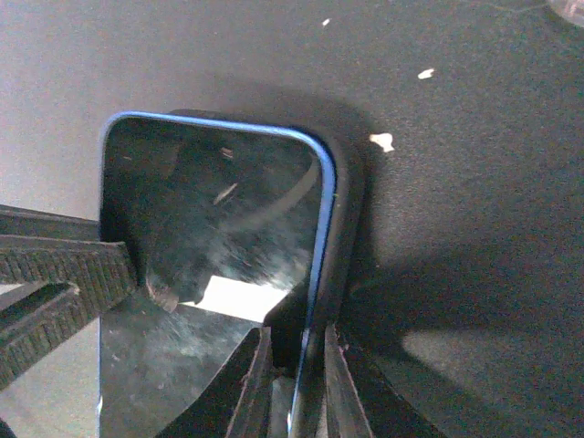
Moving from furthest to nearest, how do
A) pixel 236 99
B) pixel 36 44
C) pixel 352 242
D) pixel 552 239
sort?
pixel 36 44
pixel 236 99
pixel 352 242
pixel 552 239

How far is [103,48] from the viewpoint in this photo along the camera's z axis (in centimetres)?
15.1

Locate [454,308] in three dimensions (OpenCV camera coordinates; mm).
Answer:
(39, 21, 84)

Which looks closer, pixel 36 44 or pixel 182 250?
pixel 182 250

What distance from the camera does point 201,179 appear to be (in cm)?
9.9

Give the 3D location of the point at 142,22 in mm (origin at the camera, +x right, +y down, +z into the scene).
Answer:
(-56, -76, 136)

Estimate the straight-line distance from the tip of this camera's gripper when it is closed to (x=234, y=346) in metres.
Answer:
0.019

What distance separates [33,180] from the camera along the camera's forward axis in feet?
0.635

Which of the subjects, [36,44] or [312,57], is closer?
[312,57]

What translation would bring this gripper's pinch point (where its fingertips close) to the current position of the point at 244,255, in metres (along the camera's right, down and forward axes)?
(-0.015, -0.024, 0.000)

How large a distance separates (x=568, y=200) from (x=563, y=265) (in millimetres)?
13

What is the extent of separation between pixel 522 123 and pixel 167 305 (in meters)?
0.103

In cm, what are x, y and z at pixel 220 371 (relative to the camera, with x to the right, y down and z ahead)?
(-1.3, 2.9, 6.8)

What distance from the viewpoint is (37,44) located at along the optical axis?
181mm

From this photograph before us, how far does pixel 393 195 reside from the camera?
90 millimetres

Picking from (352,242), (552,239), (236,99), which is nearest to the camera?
(552,239)

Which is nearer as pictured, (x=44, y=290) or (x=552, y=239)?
(x=552, y=239)

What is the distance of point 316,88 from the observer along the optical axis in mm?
99

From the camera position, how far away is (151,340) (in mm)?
113

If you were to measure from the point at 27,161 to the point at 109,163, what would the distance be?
0.123 metres

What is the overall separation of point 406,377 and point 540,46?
81mm

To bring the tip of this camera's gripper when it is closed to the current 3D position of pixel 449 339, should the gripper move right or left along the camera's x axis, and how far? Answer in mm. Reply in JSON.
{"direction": "right", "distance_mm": 36}

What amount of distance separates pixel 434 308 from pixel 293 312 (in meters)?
0.035

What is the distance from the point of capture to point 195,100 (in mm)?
124

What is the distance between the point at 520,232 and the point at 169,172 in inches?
3.55

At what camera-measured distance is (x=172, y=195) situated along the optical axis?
10.4 centimetres

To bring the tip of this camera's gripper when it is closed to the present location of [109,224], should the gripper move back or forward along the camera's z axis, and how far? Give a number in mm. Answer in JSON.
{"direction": "forward", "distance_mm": 19}
